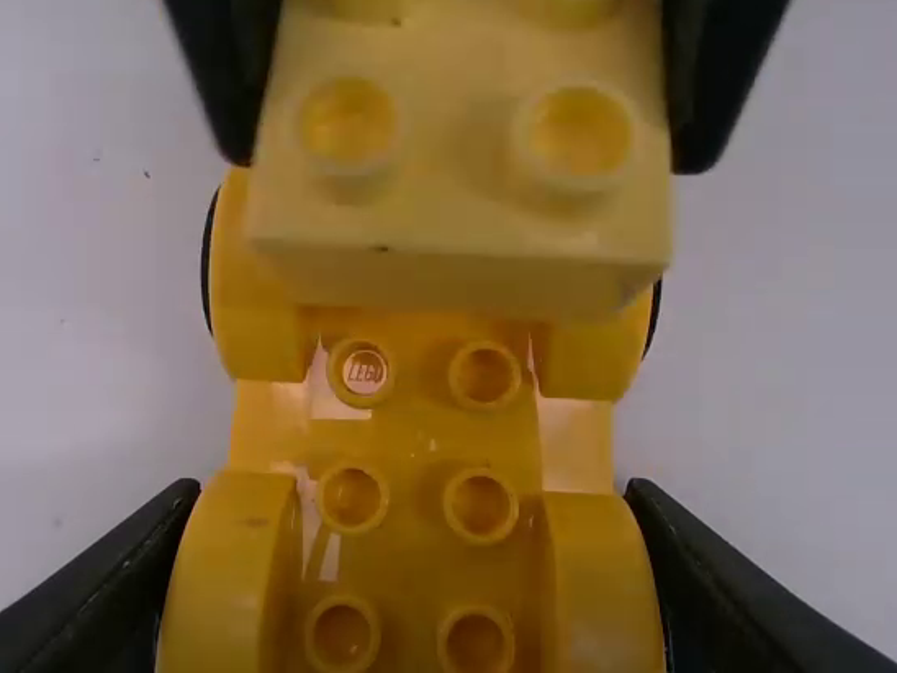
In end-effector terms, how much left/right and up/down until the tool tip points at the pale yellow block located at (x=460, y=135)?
right by 0.004 metres, then up by 0.061 metres
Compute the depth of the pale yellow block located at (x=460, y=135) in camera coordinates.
0.050 metres
